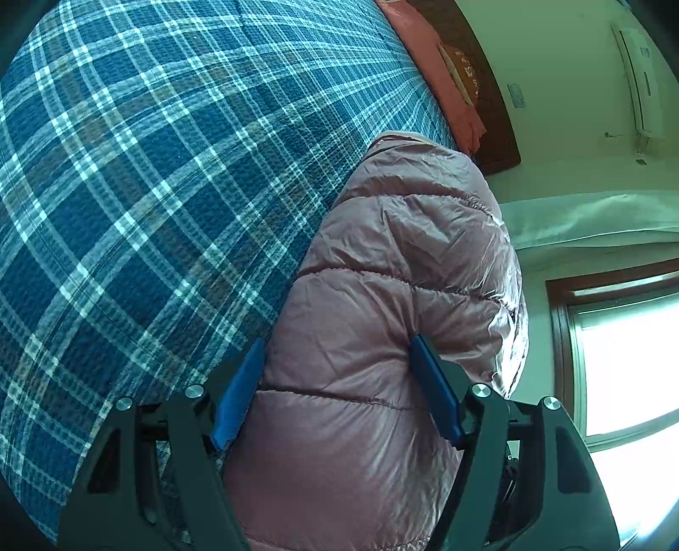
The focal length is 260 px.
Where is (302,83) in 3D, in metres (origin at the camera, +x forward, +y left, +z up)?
(0.193, 0.032, 0.177)

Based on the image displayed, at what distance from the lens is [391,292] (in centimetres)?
12.7

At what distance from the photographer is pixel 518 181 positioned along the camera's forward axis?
1.375 metres

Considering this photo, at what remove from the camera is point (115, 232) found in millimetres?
84

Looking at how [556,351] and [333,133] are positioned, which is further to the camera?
[556,351]

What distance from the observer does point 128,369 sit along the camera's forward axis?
0.275 feet

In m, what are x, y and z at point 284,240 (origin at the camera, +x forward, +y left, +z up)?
(0.167, 0.034, 0.023)

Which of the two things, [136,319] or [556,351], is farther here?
[556,351]

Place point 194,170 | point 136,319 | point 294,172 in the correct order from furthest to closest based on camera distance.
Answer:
point 294,172
point 194,170
point 136,319

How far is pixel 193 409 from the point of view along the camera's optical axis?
64 millimetres

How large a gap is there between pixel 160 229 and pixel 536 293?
1134 mm

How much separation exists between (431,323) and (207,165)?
0.147 meters

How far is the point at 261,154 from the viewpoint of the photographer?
0.155m

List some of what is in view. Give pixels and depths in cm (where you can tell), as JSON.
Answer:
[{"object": "blue plaid bedspread", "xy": [149, 191], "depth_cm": 9.8}, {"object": "dark wooden headboard", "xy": [488, 110], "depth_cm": 116.9}, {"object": "pink puffer jacket", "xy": [382, 339], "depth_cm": 11.6}, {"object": "air conditioner", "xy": [637, 72]}, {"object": "salmon-red pillow", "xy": [441, 81], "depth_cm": 86.2}, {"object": "pale curtain", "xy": [594, 221]}]

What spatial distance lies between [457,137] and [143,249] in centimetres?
129.1

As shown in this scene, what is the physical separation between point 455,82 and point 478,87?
143 millimetres

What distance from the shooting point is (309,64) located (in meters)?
0.203

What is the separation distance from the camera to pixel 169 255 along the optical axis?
108 mm
